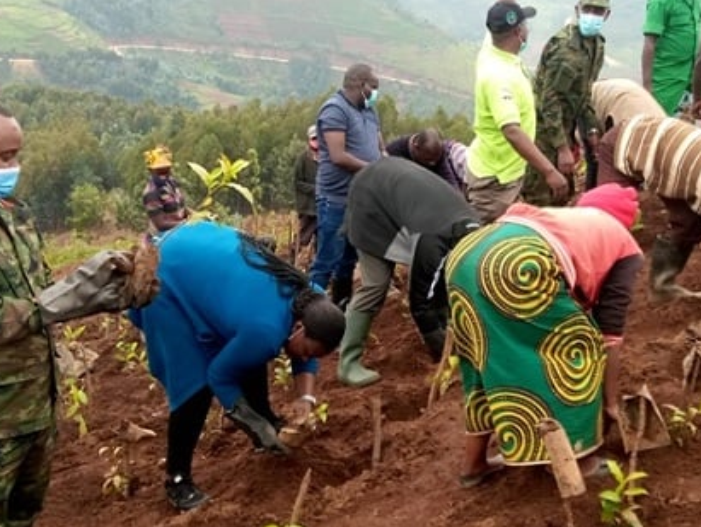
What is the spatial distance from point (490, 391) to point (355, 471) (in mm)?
1259

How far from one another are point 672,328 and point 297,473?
86.4 inches

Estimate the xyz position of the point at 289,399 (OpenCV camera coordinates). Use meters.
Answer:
(-0.36, 0.81, 5.73)

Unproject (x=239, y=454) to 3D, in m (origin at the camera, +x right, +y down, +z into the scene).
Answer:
(-0.56, 0.97, 4.93)

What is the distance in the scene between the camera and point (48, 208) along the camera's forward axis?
33816 millimetres

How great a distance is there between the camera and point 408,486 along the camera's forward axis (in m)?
3.99

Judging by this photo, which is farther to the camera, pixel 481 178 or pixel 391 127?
pixel 391 127

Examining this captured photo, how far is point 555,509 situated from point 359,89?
10.6 ft

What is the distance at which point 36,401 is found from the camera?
3.17 m

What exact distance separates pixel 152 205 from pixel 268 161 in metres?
21.8

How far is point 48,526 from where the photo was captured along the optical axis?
466cm

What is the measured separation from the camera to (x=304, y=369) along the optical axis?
441 cm

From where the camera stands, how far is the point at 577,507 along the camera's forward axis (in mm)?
3386

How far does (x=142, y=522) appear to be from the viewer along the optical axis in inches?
174

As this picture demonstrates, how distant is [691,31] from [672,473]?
161 inches

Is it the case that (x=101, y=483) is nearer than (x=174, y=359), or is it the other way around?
(x=174, y=359)

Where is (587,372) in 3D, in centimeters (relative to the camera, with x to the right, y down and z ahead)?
(85, 39, 342)

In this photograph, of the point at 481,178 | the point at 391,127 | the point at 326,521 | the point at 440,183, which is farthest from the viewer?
the point at 391,127

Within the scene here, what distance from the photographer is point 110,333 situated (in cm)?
776

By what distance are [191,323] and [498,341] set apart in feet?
4.28

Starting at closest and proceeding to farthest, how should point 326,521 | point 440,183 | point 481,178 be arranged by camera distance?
point 326,521
point 440,183
point 481,178

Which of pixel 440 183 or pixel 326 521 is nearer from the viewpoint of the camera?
pixel 326 521

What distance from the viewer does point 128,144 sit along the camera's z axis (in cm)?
3718
